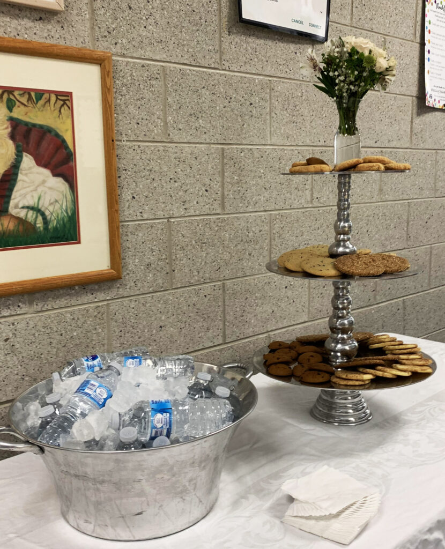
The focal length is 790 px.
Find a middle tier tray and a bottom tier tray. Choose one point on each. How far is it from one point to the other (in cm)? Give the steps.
Middle tier tray: pixel (354, 279), depth ≈ 166.6 cm
Bottom tier tray: pixel (343, 398), depth ≈ 182.7 cm
Gap across the image ≈ 27.7 cm
Depth gap = 182.7 - 166.6 = 16.1 cm
Distance = √(gap across the image² + depth gap²) = √(27.7² + 16.1²) = 32.0 cm
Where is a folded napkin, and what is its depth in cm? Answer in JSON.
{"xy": [331, 504], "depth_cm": 145.3}
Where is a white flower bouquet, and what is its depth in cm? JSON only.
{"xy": [350, 74], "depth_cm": 177.5}
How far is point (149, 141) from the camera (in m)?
1.929
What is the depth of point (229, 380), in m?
1.607
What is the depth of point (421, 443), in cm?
171.2
